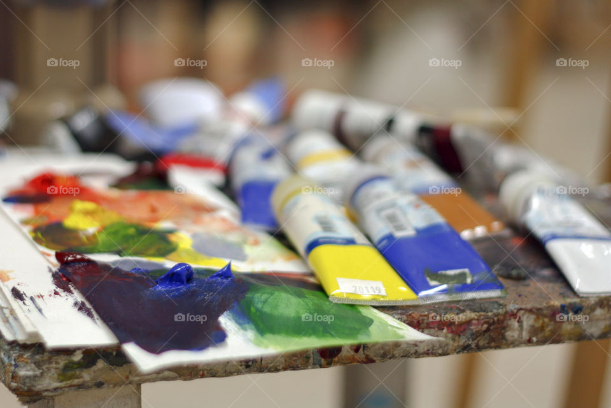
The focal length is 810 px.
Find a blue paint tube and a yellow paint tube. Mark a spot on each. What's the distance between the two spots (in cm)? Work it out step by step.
Blue paint tube: pixel (418, 241), depth ≈ 48.7 cm
Yellow paint tube: pixel (335, 247), depth ≈ 48.0 cm
Gap in the image plane ≈ 5.0 cm
Depth gap = 48.7 - 48.0 = 0.7 cm
Distance = sqrt(gap in the image plane^2 + depth gap^2) = sqrt(5.0^2 + 0.7^2) = 5.0 cm
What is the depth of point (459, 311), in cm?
45.6
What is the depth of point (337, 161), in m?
0.663
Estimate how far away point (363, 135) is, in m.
0.723
